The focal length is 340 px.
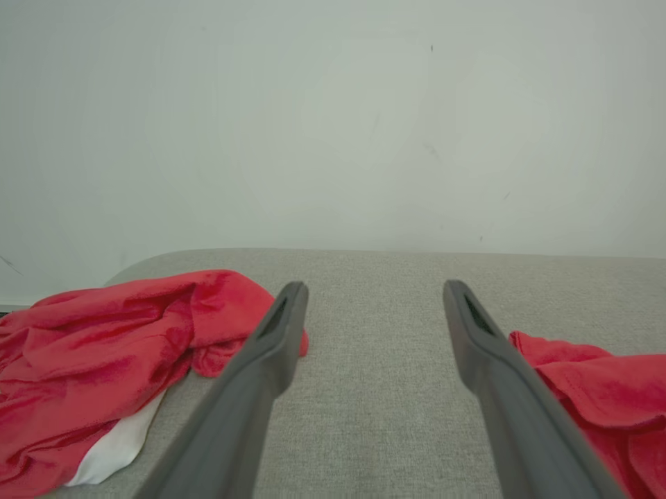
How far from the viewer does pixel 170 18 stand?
54.0 centimetres

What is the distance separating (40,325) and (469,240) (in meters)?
0.666

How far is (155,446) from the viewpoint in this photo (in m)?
0.214

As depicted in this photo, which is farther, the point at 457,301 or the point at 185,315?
the point at 185,315

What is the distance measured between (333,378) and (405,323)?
82 millimetres

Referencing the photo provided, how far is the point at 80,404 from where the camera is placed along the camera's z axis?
20.7cm

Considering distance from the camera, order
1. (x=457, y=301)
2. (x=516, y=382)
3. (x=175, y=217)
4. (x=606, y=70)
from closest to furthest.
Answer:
1. (x=516, y=382)
2. (x=457, y=301)
3. (x=606, y=70)
4. (x=175, y=217)

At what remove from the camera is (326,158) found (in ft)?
2.068

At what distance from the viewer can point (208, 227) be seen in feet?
2.340

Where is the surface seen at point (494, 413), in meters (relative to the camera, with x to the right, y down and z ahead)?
(0.032, 0.033, 0.066)

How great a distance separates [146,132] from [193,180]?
11.2cm

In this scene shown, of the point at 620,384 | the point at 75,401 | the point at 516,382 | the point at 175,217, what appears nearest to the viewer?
the point at 516,382

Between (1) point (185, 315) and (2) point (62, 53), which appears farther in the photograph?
(2) point (62, 53)

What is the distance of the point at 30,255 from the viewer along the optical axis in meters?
0.767

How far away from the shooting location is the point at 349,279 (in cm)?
36.5

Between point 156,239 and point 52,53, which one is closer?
point 52,53

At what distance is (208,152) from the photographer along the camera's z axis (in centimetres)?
63.9

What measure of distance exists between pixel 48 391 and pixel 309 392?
0.529 feet

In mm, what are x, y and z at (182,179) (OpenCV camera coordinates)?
(-282, -132, 666)

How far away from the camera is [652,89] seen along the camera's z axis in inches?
21.06

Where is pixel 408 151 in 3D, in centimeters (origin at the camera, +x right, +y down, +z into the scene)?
(13.6, -17.9, 61.5)

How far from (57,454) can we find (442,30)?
0.651 metres

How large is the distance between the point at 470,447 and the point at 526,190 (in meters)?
0.584
